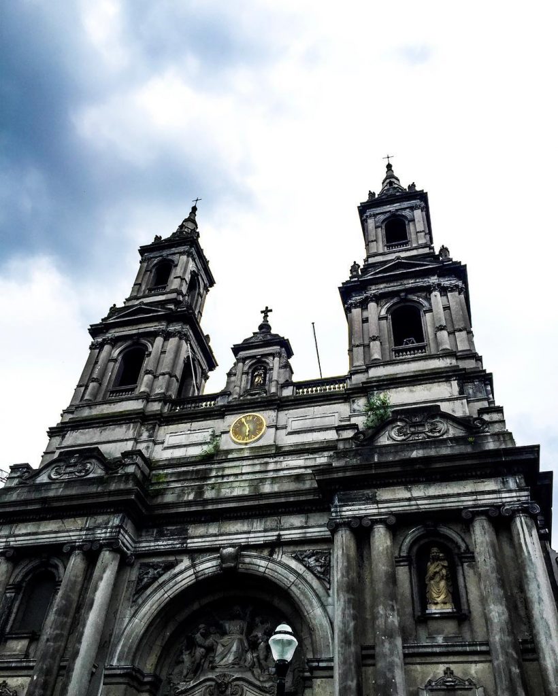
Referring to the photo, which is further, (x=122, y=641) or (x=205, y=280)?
(x=205, y=280)

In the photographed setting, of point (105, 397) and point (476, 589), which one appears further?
point (105, 397)

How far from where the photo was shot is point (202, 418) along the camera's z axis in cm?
2373

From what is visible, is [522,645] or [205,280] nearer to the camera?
[522,645]

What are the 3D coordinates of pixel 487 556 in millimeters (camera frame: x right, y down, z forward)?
(5051, 5051, 15734)

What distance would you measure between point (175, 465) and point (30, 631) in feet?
21.6

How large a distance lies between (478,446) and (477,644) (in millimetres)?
5027

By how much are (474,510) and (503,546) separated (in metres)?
1.09

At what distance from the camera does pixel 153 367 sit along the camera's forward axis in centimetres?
2664

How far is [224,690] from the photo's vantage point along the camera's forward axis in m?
17.4

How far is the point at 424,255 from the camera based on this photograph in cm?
2709

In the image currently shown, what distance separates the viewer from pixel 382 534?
55.6 ft

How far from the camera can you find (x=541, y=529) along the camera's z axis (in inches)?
690

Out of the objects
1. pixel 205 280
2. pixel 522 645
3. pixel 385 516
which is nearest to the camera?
pixel 522 645

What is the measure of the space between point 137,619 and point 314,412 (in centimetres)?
864

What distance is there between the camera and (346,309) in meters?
26.4

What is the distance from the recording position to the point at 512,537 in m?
16.1

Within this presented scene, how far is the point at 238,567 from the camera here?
18672mm

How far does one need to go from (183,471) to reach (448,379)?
936cm

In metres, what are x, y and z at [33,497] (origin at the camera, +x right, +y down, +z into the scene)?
(-7.79, 4.75, 20.64)

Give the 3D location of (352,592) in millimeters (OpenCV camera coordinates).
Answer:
(1832, 6072, 16125)

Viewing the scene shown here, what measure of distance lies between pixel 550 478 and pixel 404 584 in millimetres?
4937

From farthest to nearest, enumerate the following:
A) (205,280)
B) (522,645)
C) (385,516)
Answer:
(205,280) > (385,516) > (522,645)
